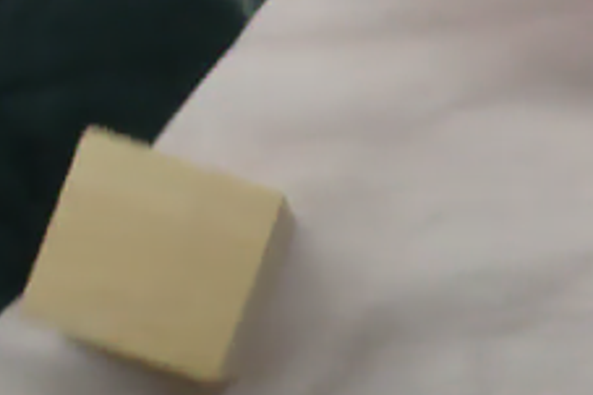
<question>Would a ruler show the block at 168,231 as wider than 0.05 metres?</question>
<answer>yes</answer>
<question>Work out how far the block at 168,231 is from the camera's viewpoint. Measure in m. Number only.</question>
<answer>0.334</answer>
